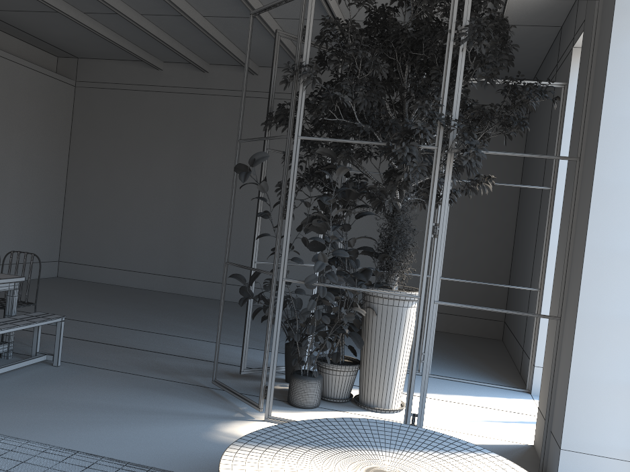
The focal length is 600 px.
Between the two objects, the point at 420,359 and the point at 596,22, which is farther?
the point at 420,359

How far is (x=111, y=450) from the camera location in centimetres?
383

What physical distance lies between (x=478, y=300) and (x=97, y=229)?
726 centimetres

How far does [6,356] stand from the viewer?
5.63m

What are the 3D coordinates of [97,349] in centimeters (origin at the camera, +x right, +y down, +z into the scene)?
(-235, 122, 638)

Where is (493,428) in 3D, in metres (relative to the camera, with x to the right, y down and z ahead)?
(1.55, 1.67, 5.15)

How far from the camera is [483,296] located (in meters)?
9.98

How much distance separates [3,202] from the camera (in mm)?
10130

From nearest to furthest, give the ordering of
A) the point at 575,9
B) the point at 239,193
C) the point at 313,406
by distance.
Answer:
1. the point at 313,406
2. the point at 575,9
3. the point at 239,193

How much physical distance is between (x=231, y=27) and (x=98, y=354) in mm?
5118

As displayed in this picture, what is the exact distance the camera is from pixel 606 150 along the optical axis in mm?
3815

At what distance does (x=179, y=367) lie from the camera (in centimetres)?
601

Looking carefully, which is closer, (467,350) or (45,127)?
(467,350)

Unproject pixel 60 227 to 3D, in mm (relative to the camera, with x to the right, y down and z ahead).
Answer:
(-5009, -158, 11699)

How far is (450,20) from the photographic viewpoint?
173 inches

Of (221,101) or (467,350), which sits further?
(221,101)

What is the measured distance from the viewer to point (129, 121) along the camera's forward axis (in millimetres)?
11416

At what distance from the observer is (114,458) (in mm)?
3716

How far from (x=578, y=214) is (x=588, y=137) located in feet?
1.73

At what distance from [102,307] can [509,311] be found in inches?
256

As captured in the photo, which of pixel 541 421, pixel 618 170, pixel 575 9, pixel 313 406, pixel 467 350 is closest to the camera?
pixel 618 170

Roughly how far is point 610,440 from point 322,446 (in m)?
1.92

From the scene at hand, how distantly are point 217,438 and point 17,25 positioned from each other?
8554 millimetres
